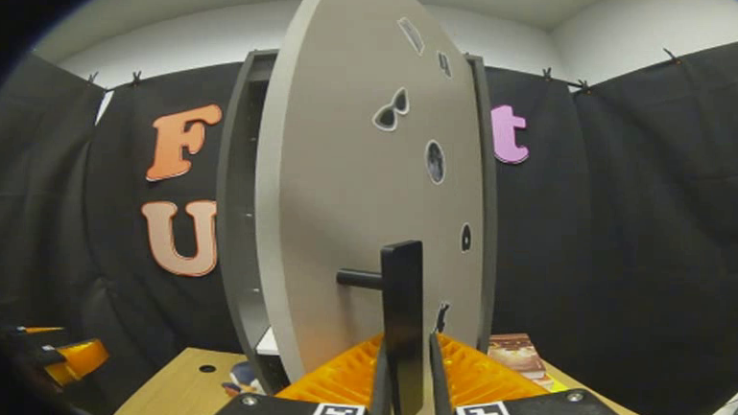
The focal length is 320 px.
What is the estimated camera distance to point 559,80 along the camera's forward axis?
1.045 m

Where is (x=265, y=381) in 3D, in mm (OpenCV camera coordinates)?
(-201, 352, 447)

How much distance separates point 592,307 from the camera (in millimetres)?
924

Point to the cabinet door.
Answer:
[360, 182]

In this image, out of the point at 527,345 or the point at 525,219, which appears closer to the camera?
the point at 527,345

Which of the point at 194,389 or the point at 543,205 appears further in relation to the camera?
the point at 543,205

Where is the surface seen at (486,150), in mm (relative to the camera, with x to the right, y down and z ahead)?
(168, -95, 414)

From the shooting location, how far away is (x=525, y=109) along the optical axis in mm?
1015

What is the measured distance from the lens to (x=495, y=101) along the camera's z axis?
1011mm

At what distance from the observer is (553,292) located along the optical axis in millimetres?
935

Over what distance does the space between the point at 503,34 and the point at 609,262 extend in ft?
5.519

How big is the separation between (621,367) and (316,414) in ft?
4.402

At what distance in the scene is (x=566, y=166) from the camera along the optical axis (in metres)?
0.996

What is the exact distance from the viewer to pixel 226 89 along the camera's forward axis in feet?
3.238

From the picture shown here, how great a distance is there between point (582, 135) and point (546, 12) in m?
1.237

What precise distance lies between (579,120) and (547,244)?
2.145ft

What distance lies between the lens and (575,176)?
0.994m

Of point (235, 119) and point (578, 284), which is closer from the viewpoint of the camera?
point (235, 119)
